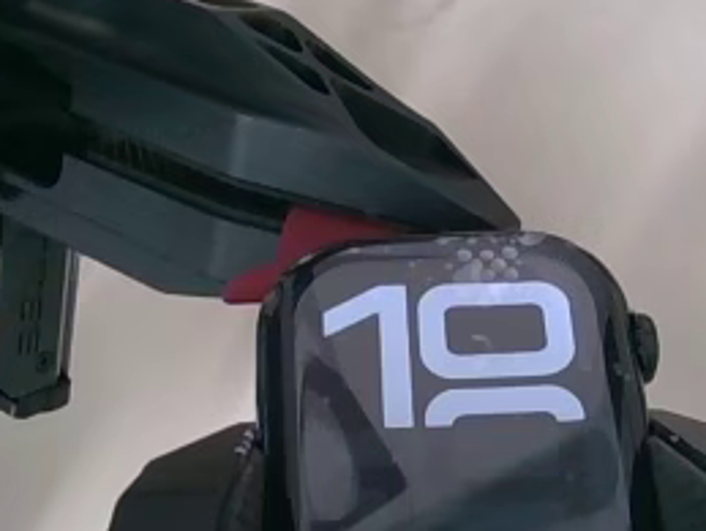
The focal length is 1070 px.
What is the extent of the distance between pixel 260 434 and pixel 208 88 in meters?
0.04

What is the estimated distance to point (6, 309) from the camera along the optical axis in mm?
152

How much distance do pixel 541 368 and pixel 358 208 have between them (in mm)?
26

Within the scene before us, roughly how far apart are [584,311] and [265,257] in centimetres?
3.3

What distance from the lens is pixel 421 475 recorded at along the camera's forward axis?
0.09 metres

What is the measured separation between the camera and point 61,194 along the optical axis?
0.399ft

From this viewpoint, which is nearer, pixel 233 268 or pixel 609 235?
pixel 233 268

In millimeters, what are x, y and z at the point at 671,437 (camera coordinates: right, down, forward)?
(26, 14, 90)

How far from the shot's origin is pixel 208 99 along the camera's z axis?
10.7 centimetres

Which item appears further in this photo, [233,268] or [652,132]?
[652,132]

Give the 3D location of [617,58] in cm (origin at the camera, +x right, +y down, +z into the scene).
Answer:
(4.4, -3.4, 18.4)

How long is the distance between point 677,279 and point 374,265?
0.08 m

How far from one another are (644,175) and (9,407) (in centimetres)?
10.6

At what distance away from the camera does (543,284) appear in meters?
0.10

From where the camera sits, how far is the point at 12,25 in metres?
0.12

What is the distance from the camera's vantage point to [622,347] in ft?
0.31

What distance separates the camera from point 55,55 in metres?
0.12

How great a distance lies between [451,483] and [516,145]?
0.382ft

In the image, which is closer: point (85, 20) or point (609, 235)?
point (85, 20)

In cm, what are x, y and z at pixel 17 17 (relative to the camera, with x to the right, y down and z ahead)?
(-3.7, -2.7, 12.1)

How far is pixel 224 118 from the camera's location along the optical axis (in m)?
0.11
